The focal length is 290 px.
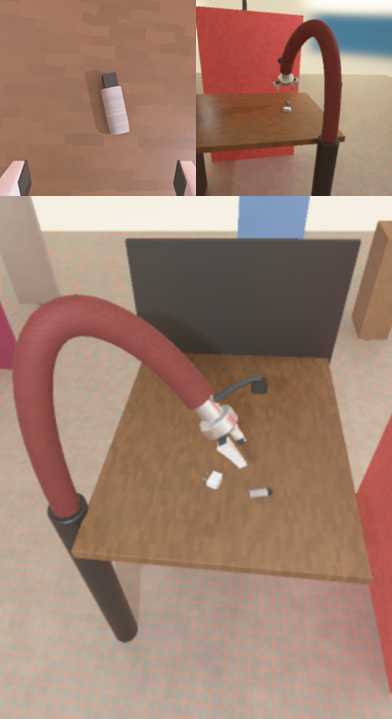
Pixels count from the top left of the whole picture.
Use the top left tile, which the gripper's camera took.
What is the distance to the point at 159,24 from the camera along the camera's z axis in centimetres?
28.4

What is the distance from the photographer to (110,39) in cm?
27.4

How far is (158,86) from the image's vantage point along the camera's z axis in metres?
0.278

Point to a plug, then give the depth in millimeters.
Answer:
[114,105], 251 millimeters

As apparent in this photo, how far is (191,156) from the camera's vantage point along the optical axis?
275 mm

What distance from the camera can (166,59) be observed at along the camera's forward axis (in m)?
0.282

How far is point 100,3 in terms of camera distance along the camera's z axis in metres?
0.277

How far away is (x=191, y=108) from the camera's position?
28.1cm

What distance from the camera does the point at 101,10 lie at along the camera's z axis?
27.6 cm
